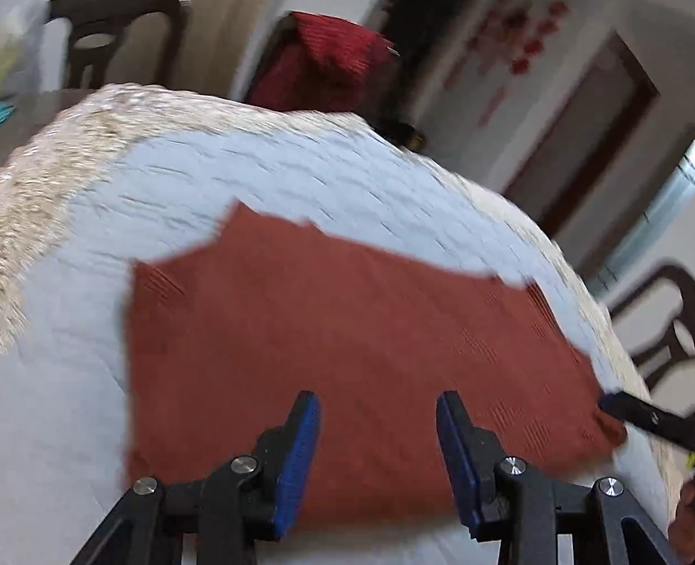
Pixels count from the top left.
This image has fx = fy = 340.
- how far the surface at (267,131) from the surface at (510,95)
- 247.1 cm.
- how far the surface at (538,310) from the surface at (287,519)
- 33.6 cm.
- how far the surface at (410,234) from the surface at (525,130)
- 227.4 cm.
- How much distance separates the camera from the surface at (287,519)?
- 6.7 cm.
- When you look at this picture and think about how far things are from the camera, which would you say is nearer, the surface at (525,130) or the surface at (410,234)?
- The surface at (410,234).
